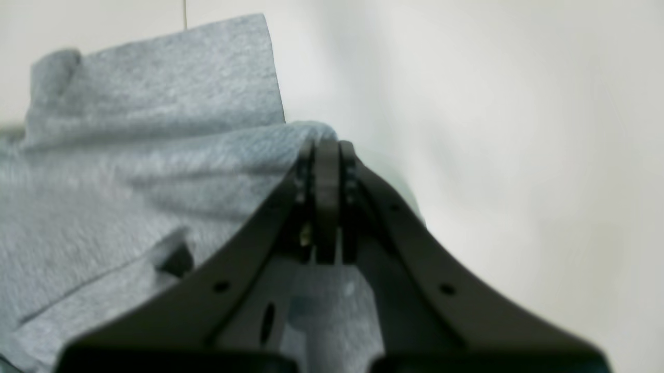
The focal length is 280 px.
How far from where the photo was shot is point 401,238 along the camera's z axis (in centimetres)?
7.1

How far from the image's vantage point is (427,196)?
7.81 inches

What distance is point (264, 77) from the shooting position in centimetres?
19.8

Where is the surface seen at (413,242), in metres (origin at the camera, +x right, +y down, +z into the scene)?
(0.020, 0.014, 0.070)

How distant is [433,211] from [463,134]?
5.9 cm

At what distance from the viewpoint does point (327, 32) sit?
20.0 centimetres

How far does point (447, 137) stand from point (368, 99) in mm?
63

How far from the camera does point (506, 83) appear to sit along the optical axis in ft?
0.660

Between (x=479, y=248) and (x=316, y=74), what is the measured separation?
0.168 m

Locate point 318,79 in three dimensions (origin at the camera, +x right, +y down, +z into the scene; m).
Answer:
(-0.011, -0.077, 0.201)

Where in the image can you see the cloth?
(129,156)

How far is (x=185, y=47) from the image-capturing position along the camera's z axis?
0.201 metres

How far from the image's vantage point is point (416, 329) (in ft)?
0.205

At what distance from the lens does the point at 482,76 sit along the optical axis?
0.665 ft

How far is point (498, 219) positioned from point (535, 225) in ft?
0.084
